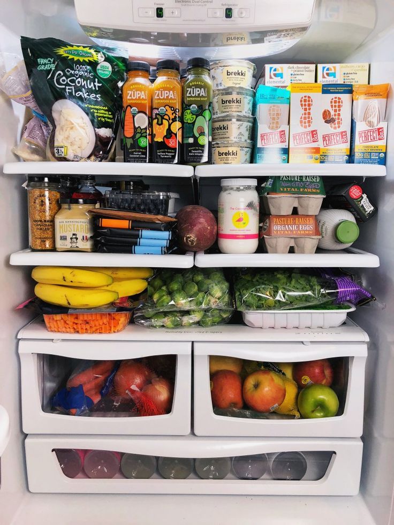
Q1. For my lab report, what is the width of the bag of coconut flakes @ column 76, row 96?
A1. roughly 16.2 centimeters

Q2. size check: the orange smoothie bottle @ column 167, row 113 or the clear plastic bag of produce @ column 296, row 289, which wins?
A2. the clear plastic bag of produce

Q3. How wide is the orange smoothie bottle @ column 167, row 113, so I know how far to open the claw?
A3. roughly 5.2 centimeters

